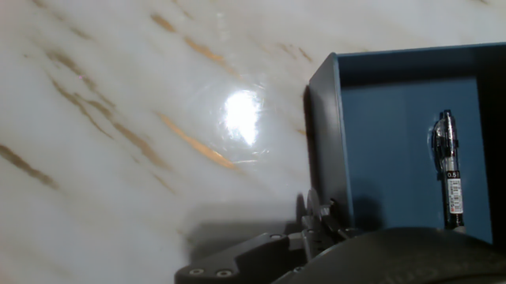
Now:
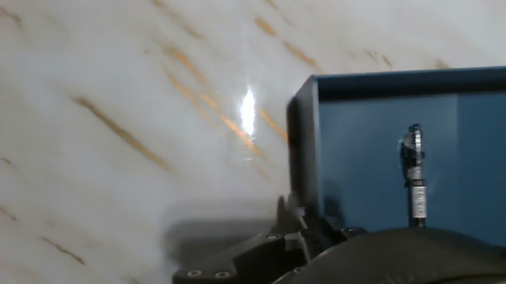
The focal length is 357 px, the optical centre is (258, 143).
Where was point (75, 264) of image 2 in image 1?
out of view
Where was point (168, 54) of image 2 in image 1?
[51, 57]
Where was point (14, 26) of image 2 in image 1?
out of view
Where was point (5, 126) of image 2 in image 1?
out of view
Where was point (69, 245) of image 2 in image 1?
out of view
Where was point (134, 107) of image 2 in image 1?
[15, 119]
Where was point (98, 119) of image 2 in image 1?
out of view
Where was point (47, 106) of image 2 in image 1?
out of view
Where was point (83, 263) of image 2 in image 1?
out of view
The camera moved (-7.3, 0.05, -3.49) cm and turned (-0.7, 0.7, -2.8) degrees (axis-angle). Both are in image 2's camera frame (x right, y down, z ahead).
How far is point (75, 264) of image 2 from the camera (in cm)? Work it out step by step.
Match in image 1: out of view, so can't triangulate
Depth: about 26.9 cm
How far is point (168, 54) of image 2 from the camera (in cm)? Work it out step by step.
Match in image 1: (51, 57)
Lens distortion: small
Corrected for the turn = (51, 57) rotated by (0.7, -0.7, 2.8) degrees = (49, 42)
Shift in x = 49 - 168 = -119 px
Pixels from centre = 49 - 258 = -209 px
Depth = (focal length * move right - pixels from centre * move ahead) / shift = (357 * (-7.3) - (-209) * (-3.49)) / (-119) = (-2606.1 - 729.41) / (-119) = -3335.51 / (-119) = 28.0 cm
